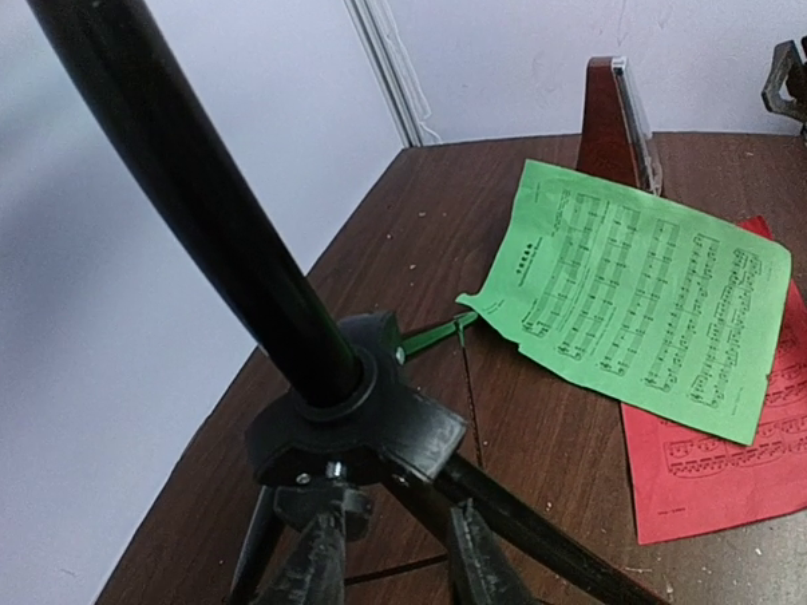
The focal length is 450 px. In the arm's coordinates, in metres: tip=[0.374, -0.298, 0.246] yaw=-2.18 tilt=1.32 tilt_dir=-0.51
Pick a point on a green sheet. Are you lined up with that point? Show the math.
Green sheet: at (648, 300)
Going straight down, the gripper lands: below the image
Error right in the image ≈ 0.164 m
Error up in the image ≈ 0.246 m
Image right, in the arm's axes = (cos(yaw), sin(yaw)) = (cos(-2.18), sin(-2.18)) = (-0.572, -0.820)
Image up, in the arm's axes = (-sin(yaw), cos(yaw)) = (0.820, -0.572)
Move = error right × image right + error up × image up = 0.164 × (-0.572, -0.820) + 0.246 × (0.820, -0.572) = (0.108, -0.275) m
Target = tip + move = (0.374, -0.298) + (0.108, -0.275) = (0.482, -0.573) m
Length of the move = √(0.108² + (-0.275)²) = 0.295 m
Lined up (within 0.02 m)? 0.295 ≥ 0.02, so no
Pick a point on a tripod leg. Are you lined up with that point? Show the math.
Tripod leg: at (461, 481)
Going straight down, the gripper lands: below the image
Error right in the image ≈ 0.011 m
Error up in the image ≈ 0.020 m
Image right, in the arm's axes = (cos(yaw), sin(yaw)) = (cos(-2.18), sin(-2.18)) = (-0.572, -0.820)
Image up, in the arm's axes = (-sin(yaw), cos(yaw)) = (0.820, -0.572)
Move = error right × image right + error up × image up = 0.011 × (-0.572, -0.820) + 0.020 × (0.820, -0.572) = (0.010, -0.020) m
Target = tip + move = (0.374, -0.298) + (0.010, -0.020) = (0.384, -0.318) m
Length of the move = √(0.010² + (-0.020)²) = 0.022 m
Lined up (within 0.02 m)? 0.022 ≥ 0.02, so no
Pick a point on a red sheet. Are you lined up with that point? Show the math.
Red sheet: at (701, 483)
Going straight down, the gripper lands: below the image
Error right in the image ≈ 0.142 m
Error up in the image ≈ 0.069 m
Image right, in the arm's axes = (cos(yaw), sin(yaw)) = (cos(-2.18), sin(-2.18)) = (-0.572, -0.820)
Image up, in the arm's axes = (-sin(yaw), cos(yaw)) = (0.820, -0.572)
Move = error right × image right + error up × image up = 0.142 × (-0.572, -0.820) + 0.069 × (0.820, -0.572) = (-0.025, -0.156) m
Target = tip + move = (0.374, -0.298) + (-0.025, -0.156) = (0.349, -0.454) m
Length of the move = √((-0.025)² + (-0.156)²) = 0.158 m
Lined up (within 0.02 m)? 0.158 ≥ 0.02, so no
